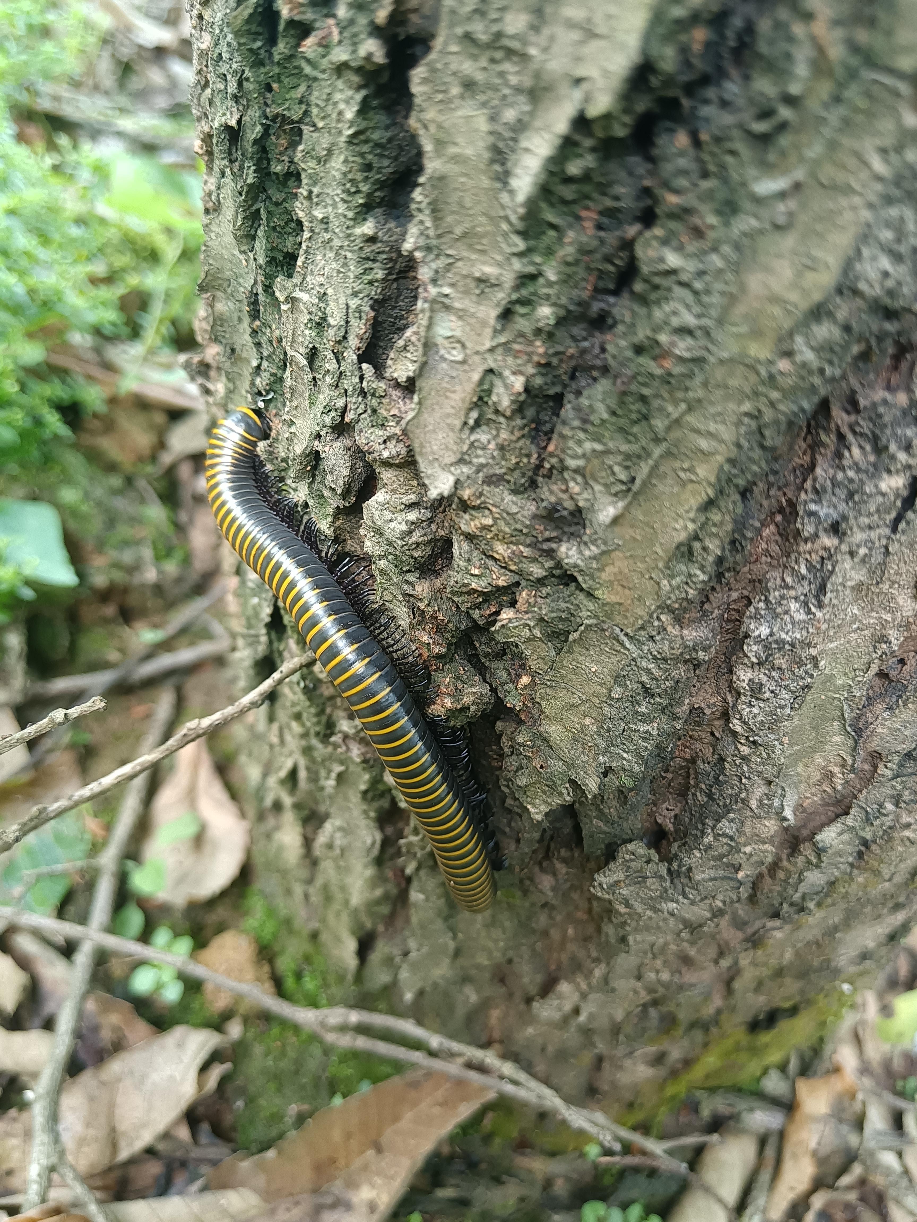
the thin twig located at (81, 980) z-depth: 0.252m
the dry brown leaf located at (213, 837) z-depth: 0.296m
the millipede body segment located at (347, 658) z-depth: 0.176m
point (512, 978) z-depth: 0.236m
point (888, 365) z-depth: 0.130m
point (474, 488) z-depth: 0.148m
